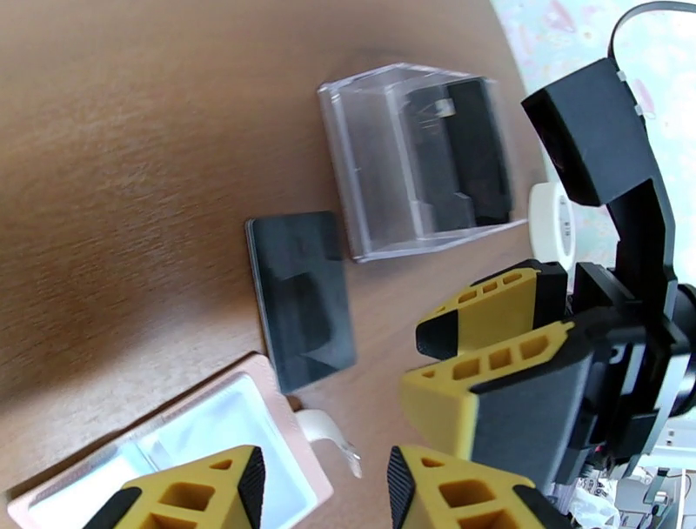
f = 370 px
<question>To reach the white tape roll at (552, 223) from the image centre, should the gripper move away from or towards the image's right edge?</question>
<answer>towards</answer>
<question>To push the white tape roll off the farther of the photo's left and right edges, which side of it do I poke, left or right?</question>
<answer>right</answer>
